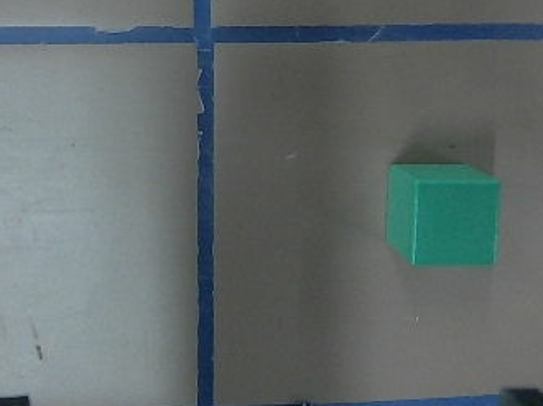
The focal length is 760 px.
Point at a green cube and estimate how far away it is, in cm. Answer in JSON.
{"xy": [443, 214], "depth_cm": 42.2}
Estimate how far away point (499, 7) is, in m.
0.46
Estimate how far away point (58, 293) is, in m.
0.47
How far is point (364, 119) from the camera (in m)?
0.46
